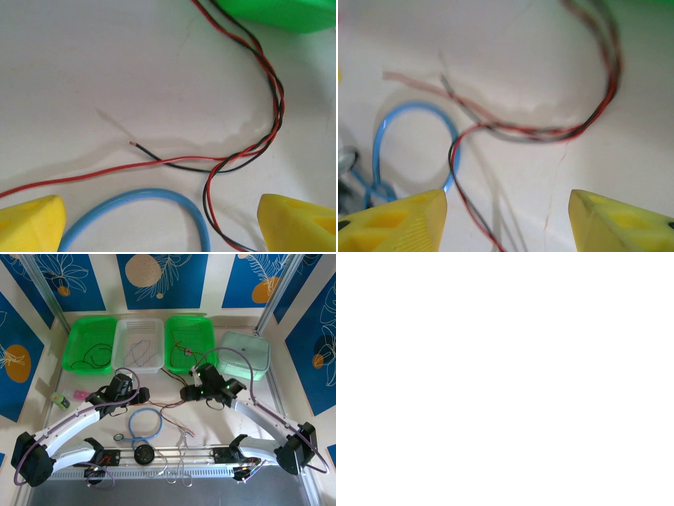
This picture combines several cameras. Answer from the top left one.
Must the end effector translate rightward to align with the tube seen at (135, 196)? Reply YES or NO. NO.
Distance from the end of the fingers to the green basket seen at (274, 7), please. Distance is 0.244 metres.
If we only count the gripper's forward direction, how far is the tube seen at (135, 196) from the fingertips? Something like 0.085 metres.
